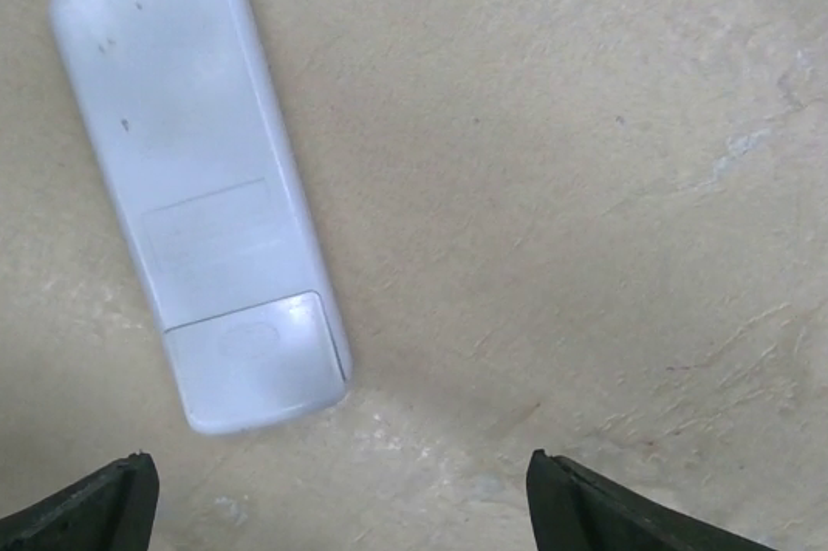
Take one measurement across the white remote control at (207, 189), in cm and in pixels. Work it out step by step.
Actual size ≈ 5.2 cm
Edges: (118, 216), (292, 165)
Size in the image = √((292 − 118)² + (216 − 165)²) = 181 px
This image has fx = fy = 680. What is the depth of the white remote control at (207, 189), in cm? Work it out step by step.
Depth = focal length × actual size ÷ size in the image = 680 × 5.2 ÷ 181 = 19.5 cm
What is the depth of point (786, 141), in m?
0.20
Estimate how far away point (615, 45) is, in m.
0.19
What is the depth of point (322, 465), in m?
0.23
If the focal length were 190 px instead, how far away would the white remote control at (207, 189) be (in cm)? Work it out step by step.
Depth = focal length × actual size ÷ size in the image = 190 × 5.2 ÷ 181 = 5.5 cm
